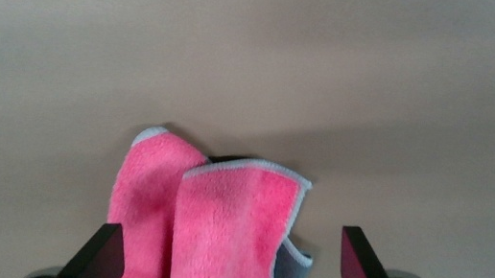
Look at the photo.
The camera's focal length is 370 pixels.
required lateral move for the towel seen at <207, 238>	Left
Tool tip up/down in camera frame to the towel seen at <207, 238>	Down
sensor-to-towel seen at <207, 238> distance	0.21 m
